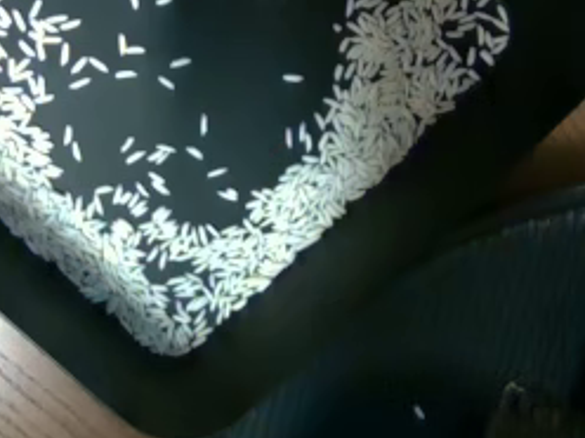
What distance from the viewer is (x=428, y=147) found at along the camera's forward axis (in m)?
0.262

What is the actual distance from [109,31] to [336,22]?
72 millimetres

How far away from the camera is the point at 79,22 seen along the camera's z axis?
8.90 inches

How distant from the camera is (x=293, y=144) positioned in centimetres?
25.3

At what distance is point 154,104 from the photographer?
23.9 centimetres

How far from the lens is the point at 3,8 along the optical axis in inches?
8.65

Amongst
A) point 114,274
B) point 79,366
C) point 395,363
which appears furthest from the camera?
point 395,363

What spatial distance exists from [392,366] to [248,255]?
0.067 meters

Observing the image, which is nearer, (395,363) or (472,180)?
(472,180)

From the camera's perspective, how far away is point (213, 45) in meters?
0.238

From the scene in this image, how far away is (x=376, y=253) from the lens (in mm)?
254

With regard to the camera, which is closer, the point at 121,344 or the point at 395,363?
the point at 121,344

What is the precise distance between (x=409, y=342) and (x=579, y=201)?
0.246 ft

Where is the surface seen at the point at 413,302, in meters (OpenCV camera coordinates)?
(0.041, 0.028, 0.275)

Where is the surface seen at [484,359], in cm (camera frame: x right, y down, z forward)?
(6.8, 5.0, 29.0)

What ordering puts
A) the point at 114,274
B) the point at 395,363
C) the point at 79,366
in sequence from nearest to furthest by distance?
the point at 79,366 → the point at 114,274 → the point at 395,363

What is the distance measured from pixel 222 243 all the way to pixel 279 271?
22 millimetres

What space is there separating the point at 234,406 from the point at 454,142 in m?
0.111

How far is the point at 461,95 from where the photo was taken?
10.29 inches

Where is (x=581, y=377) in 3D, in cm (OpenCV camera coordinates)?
(10.5, 5.8, 30.2)

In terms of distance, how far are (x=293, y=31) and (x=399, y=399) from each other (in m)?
0.136

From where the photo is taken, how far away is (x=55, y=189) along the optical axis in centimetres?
23.9

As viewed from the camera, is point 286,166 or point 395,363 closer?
point 286,166
